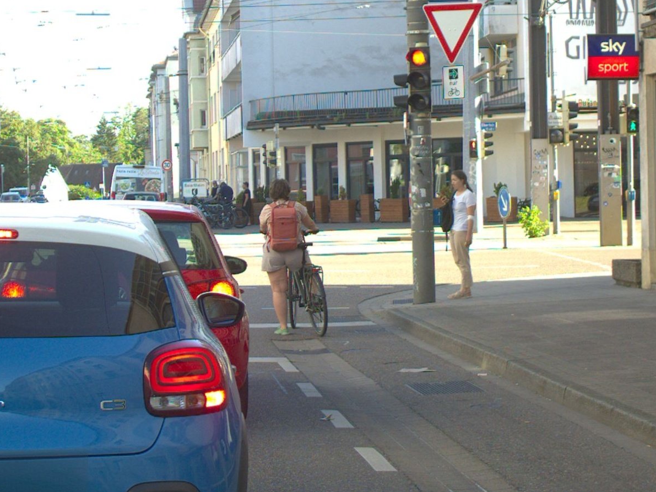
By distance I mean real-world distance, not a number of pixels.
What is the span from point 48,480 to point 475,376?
33.1 feet

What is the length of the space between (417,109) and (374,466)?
183 feet

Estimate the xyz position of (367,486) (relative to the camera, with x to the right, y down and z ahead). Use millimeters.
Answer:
(208, 1255, 9975)

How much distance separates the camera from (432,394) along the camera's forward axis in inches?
573

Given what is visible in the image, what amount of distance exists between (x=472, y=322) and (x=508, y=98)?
53.3 metres

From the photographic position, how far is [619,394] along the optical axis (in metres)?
12.7

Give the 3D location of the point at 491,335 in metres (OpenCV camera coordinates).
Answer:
(1.53, 0.84, 17.89)

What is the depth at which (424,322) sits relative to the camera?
20.4 meters

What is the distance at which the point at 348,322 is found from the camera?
2168cm

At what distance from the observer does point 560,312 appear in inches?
796

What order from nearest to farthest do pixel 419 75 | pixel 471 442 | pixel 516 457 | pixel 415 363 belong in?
pixel 516 457, pixel 471 442, pixel 415 363, pixel 419 75

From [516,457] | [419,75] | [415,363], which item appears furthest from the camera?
[419,75]

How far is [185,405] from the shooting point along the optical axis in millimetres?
5777

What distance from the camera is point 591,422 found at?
12.4 m

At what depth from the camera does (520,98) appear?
69.1 meters

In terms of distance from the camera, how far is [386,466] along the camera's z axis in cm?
1066

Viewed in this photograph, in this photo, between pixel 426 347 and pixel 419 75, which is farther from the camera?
pixel 419 75

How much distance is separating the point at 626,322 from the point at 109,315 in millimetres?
13052

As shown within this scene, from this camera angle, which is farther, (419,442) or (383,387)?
(383,387)

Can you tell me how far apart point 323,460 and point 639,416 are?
2058 millimetres

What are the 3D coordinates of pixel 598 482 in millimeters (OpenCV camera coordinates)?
(1408, 1226, 9921)

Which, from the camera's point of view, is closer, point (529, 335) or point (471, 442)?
point (471, 442)

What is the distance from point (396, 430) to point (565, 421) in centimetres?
110
